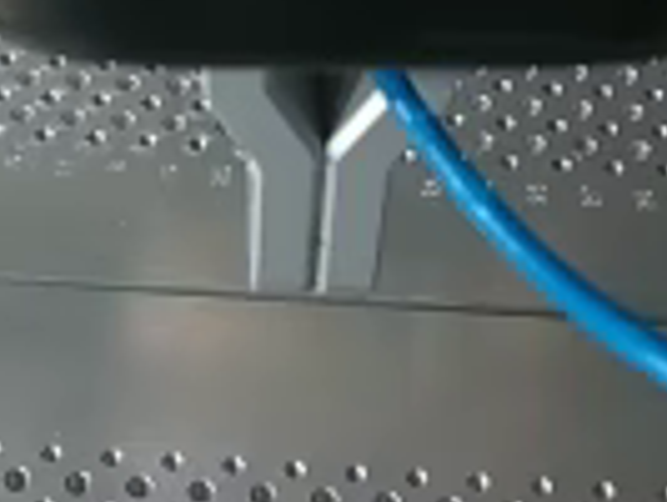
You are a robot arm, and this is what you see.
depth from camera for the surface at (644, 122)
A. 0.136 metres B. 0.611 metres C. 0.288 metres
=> B
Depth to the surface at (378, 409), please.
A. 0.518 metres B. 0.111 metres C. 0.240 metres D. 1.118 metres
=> A
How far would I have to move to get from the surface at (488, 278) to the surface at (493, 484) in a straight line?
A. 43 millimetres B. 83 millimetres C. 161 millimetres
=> B
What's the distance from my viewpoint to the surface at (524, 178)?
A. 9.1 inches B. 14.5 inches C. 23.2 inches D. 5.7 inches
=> C
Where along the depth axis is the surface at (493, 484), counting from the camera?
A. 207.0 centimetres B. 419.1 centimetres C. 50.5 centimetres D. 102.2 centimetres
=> C
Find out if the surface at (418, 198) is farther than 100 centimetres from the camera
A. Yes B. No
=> B
